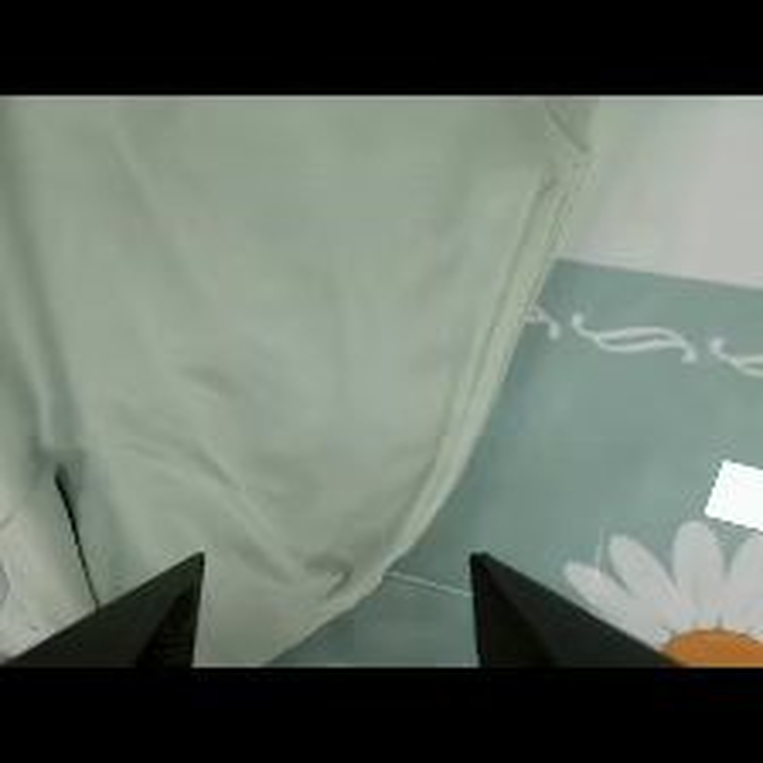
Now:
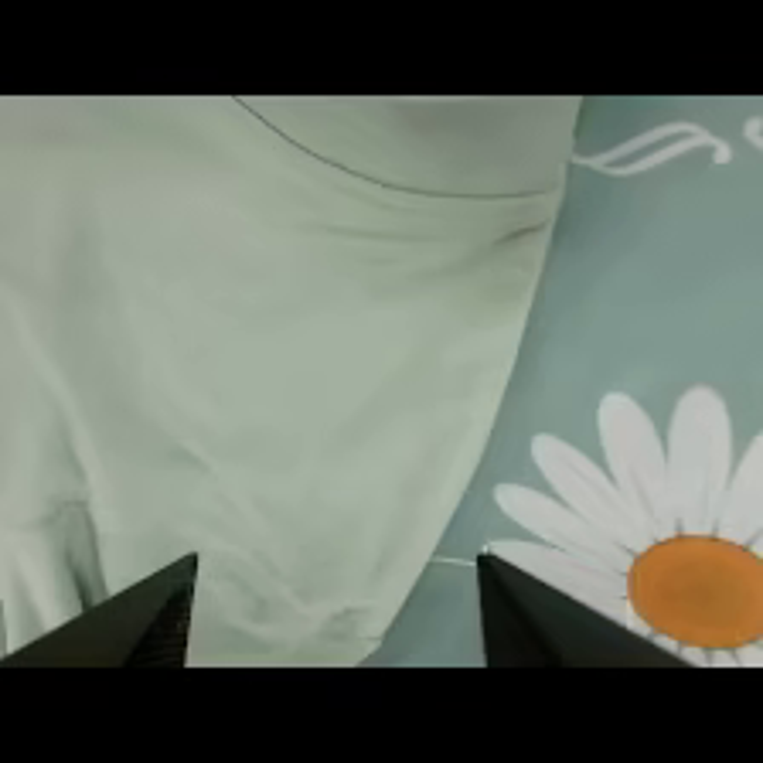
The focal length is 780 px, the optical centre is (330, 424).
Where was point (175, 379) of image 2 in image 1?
[286, 421]
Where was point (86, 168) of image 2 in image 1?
[247, 238]
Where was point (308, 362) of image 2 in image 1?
[422, 436]
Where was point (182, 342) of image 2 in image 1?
[302, 394]
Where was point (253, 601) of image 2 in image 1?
[313, 604]
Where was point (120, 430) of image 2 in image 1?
[217, 449]
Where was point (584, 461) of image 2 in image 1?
[651, 559]
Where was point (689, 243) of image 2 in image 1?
out of view
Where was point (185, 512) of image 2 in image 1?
[265, 525]
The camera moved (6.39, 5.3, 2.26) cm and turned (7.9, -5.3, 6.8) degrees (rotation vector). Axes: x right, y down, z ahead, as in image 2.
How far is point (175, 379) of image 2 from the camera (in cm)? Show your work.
Same point in image 1: (286, 421)
Lens distortion: small
Corrected for the turn = (286, 421) rotated by (-7.9, 5.3, -6.8) degrees = (364, 530)
Shift in x = 364 - 175 = 189 px
Pixels from centre = 364 - 330 = 34 px
Depth = (focal length · move right - pixels from centre · move ahead) / shift = (780 · 6.39 - 34 · 2.26) / 189 = (4984.2 - 76.84) / 189 = 4907.36 / 189 = 26.0 cm
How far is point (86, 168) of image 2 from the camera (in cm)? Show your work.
Same point in image 1: (247, 238)
Lens distortion: small
Corrected for the turn = (247, 238) rotated by (-7.9, 5.3, -6.8) degrees = (306, 356)
Shift in x = 306 - 86 = 220 px
Pixels from centre = 306 - 330 = -24 px
Depth = (focal length · move right - pixels from centre · move ahead) / shift = (780 · 6.39 - (-24) · 2.26) / 220 = (4984.2 - (-54.24)) / 220 = 5038.44 / 220 = 22.9 cm
